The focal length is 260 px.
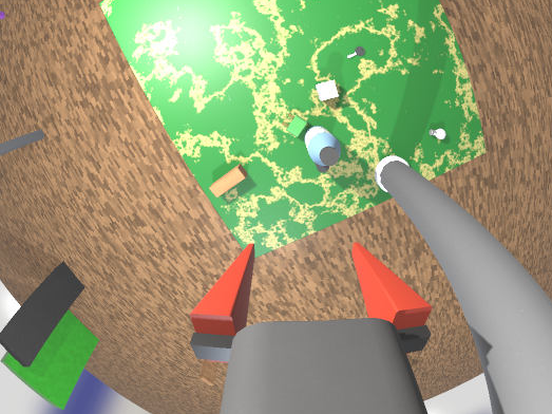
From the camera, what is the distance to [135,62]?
485 millimetres

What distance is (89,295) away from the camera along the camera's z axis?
6.312 feet

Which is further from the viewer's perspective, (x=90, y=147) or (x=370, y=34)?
(x=90, y=147)

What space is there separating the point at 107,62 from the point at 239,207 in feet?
4.349

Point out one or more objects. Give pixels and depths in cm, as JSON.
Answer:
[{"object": "charger", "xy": [296, 125], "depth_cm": 52.4}, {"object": "key", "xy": [358, 52], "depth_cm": 46.4}, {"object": "cube", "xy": [326, 90], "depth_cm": 47.7}, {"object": "bottle", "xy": [322, 144], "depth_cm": 41.8}, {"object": "bulb", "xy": [438, 133], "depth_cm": 50.7}, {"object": "block", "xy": [228, 181], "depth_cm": 56.8}]

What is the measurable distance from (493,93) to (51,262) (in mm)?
3798

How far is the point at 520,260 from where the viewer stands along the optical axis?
1593mm

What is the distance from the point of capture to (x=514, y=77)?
1.002 meters

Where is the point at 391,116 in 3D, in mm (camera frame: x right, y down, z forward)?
(260, -208, 522)

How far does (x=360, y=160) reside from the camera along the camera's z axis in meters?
0.570

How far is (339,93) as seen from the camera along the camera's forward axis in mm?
510

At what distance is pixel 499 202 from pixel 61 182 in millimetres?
3213

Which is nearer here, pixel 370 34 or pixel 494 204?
pixel 370 34

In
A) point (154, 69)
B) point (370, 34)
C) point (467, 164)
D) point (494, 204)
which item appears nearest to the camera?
point (370, 34)

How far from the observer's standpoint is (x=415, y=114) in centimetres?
51.5

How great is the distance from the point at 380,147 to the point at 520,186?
1761mm

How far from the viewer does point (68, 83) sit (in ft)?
3.782

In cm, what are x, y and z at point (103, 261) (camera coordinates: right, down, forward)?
(-138.5, 42.1, 172.0)
